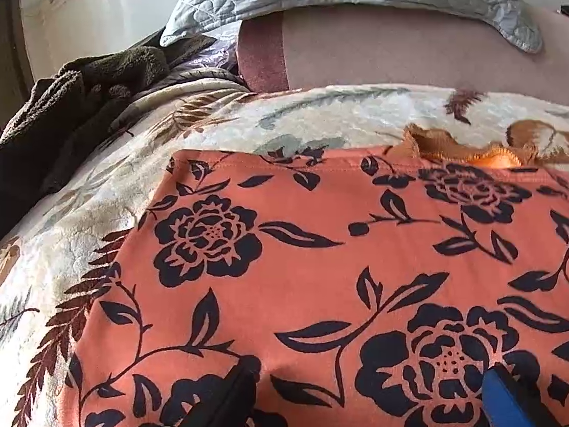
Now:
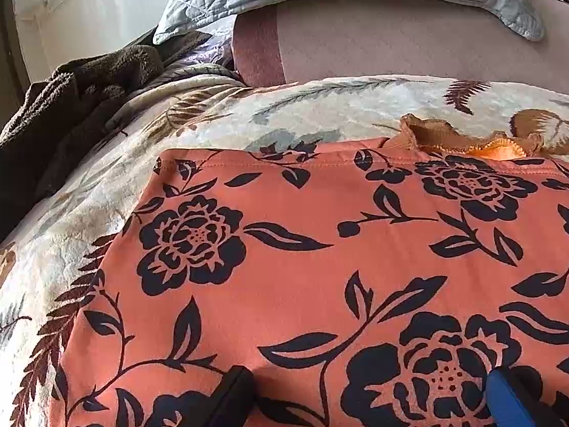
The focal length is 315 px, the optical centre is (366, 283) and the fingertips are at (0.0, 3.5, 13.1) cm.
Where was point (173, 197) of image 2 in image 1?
[187, 196]
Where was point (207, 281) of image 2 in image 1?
[224, 274]
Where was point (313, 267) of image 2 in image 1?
[326, 262]
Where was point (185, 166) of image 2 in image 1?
[197, 166]
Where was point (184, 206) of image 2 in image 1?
[199, 204]
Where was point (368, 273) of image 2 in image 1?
[378, 268]
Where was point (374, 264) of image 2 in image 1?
[383, 261]
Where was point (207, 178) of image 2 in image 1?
[220, 179]
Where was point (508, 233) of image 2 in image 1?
[505, 235]
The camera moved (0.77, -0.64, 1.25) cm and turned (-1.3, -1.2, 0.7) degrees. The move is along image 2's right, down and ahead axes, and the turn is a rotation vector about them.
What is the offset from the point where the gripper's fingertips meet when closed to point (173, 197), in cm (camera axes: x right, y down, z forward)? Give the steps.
In image 1: (187, 196)
Lens distortion: too large to triangulate
Depth by eye ≈ 18.0 cm
Right of the camera ≈ -13.2 cm
Down from the camera ≈ -5.9 cm
Offset = (right, down, depth) - fingertips = (-13.2, -5.9, 18.0) - (0.0, 3.5, 13.1) = (-13.2, -9.4, 4.9) cm
Between the fingers? no
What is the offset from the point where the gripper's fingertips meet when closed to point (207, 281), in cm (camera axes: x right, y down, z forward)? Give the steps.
In image 1: (224, 274)
Lens distortion: too large to triangulate
Depth by eye ≈ 13.9 cm
Right of the camera ≈ -7.7 cm
Down from the camera ≈ -0.1 cm
Offset = (right, down, depth) - fingertips = (-7.7, -0.1, 13.9) - (0.0, 3.5, 13.1) = (-7.7, -3.6, 0.8) cm
Between the fingers? no
